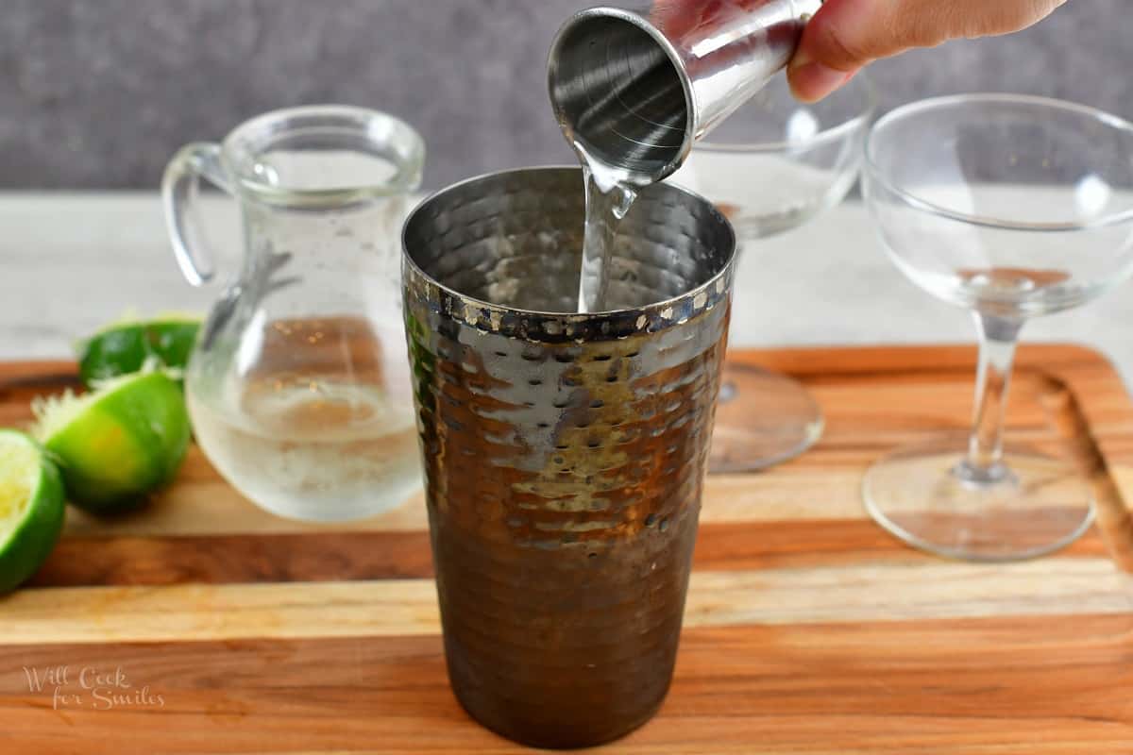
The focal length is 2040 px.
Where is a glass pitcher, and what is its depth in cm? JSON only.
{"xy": [305, 310], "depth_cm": 70.0}
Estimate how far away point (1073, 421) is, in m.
0.792
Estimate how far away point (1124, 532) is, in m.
0.725
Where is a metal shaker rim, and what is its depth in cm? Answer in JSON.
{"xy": [571, 319], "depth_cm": 54.5}
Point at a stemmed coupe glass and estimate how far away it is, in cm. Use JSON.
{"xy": [761, 205], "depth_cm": 75.6}
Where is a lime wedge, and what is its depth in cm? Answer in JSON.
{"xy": [117, 439], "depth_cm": 69.9}
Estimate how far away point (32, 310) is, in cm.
92.3
